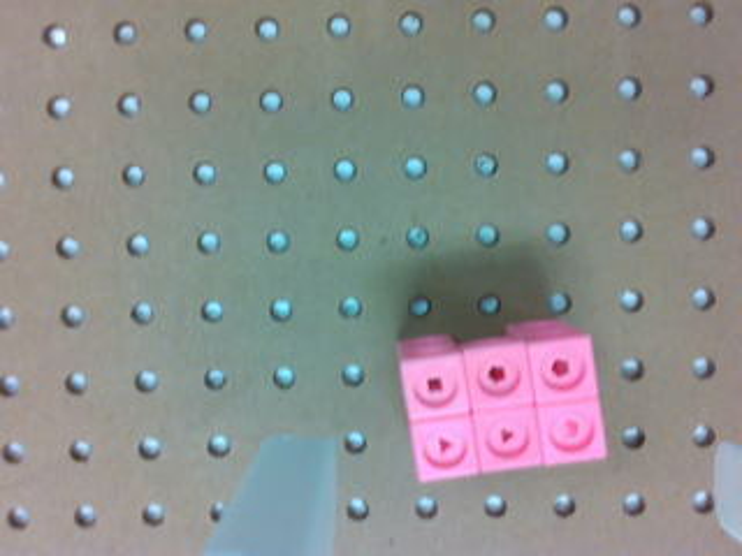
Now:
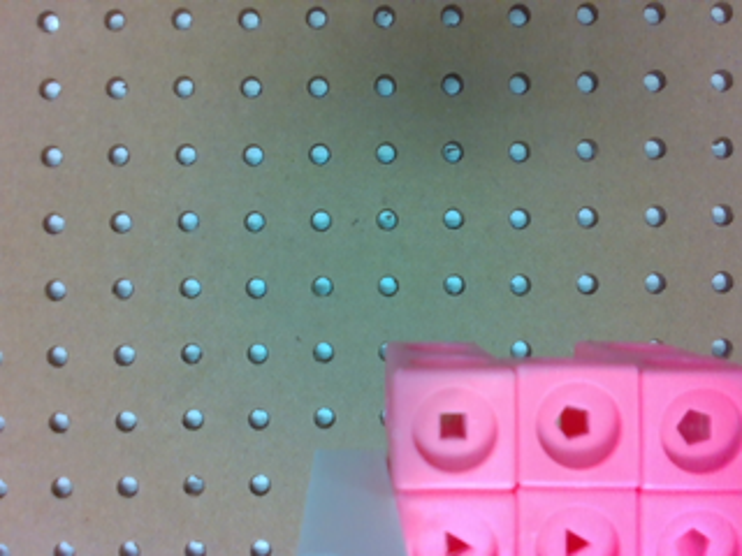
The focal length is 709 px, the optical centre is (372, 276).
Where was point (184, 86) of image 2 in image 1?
[200, 102]
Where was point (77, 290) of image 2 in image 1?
[94, 316]
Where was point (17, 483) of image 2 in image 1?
[39, 513]
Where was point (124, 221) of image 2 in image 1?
[141, 243]
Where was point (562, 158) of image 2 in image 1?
[602, 170]
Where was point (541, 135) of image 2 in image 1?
[580, 146]
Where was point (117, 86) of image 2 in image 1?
[129, 103]
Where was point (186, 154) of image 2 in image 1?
[204, 172]
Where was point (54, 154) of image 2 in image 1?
[65, 175]
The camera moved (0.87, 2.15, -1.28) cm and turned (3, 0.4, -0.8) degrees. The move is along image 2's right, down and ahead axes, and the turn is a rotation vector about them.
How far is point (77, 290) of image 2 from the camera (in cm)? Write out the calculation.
Match in image 1: (94, 316)
Lens distortion: small
With the camera's turn undone = (94, 316) rotated by (-3, -0.4, 0.8) degrees = (86, 350)
Shift in y = 350 − 290 = 60 px
Pixels from centre = 350 − 276 = 74 px
Depth = (focal length × move down − pixels from centre × move ahead) / shift = (709 × 2.15 − 74 × (-1.28)) / 60 = (1524.35 − (-94.72)) / 60 = 1619.07 / 60 = 27.0 cm
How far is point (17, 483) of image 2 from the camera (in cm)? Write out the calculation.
Match in image 1: (39, 513)
Lens distortion: small
With the camera's turn undone = (39, 513) rotated by (-3, -0.4, 0.8) degrees = (23, 551)
Shift in y = 551 − 483 = 68 px
Pixels from centre = 551 − 276 = 275 px
Depth = (focal length × move down − pixels from centre × move ahead) / shift = (709 × 2.15 − 275 × (-1.28)) / 68 = (1524.35 − (-352)) / 68 = 1876.35 / 68 = 27.6 cm
